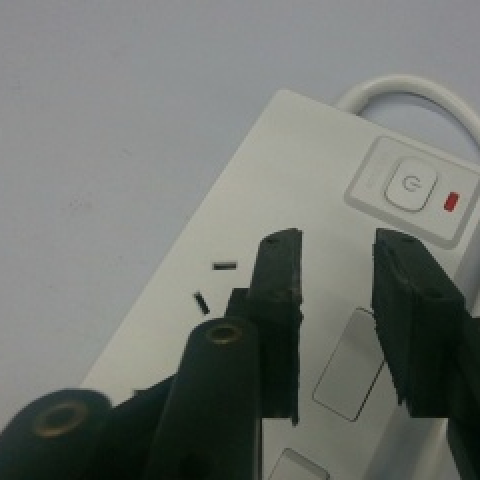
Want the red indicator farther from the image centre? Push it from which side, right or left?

left

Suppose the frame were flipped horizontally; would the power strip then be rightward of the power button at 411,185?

yes

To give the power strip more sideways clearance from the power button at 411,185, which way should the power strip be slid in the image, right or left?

left

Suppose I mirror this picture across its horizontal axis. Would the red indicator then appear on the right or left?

right

